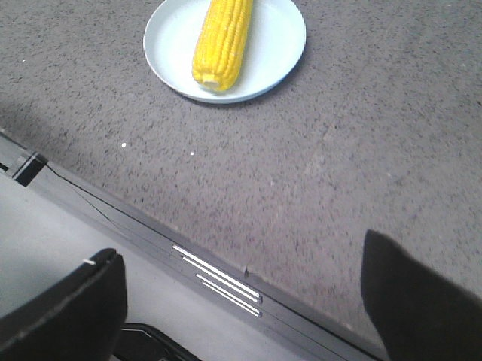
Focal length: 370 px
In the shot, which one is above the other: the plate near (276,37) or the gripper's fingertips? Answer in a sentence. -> In the shot, the plate near (276,37) is above the gripper's fingertips.
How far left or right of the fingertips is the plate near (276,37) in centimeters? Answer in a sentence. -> Lining my fingers up with the plate takes a sideways move of 3.9 cm to the right.
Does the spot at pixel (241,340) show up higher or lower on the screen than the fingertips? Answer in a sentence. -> In the frame, the spot at pixel (241,340) appears lower than the fingertips.
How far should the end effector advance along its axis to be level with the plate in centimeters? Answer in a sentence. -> The plate lies ahead of the gripper tips, along the gripper axis, by 37.0 cm.
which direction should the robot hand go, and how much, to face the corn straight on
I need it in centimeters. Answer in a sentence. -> Depth aside, aligning with the corn needs a move of 2.3 cm to the left and 6.2 cm up.
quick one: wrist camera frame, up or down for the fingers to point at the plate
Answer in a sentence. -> For pointing at the plate, the required shift in the wrist image is up.
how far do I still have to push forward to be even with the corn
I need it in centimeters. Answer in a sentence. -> To be level with the corn, the gripper must still advance 30.8 cm.
